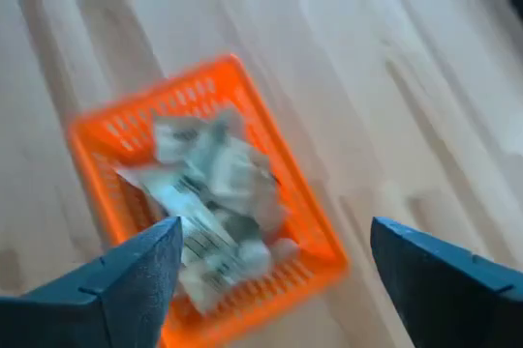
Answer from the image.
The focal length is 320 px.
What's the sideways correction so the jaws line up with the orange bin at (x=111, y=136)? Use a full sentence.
The TCP must translate sideways to align with the orange bin at (x=111, y=136), by 0.103 m to the left.

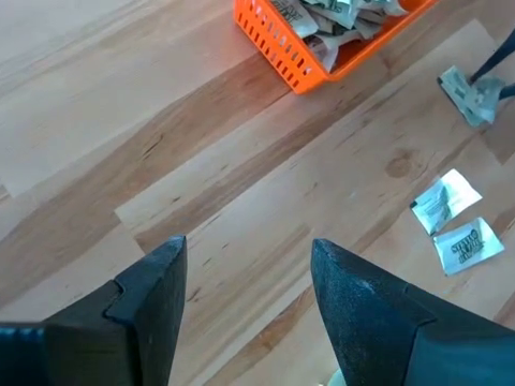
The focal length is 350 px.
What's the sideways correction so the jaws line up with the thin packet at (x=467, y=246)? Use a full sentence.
The TCP must translate sideways to align with the thin packet at (x=467, y=246), by 0.208 m to the right.

